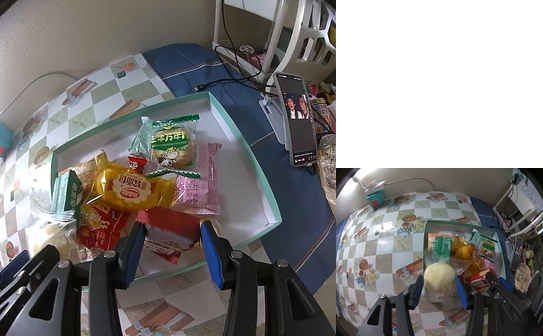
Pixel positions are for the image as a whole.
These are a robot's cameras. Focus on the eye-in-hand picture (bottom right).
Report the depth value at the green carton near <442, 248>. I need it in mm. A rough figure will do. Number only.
175
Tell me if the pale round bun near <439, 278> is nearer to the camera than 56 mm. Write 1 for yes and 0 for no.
0
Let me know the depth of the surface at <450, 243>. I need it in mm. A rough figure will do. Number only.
179
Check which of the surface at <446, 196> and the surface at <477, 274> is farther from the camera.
surface at <446, 196>
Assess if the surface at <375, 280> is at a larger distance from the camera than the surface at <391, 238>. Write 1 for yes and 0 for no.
0
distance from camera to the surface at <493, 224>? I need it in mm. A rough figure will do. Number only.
325
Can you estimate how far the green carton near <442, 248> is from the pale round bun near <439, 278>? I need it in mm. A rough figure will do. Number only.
80
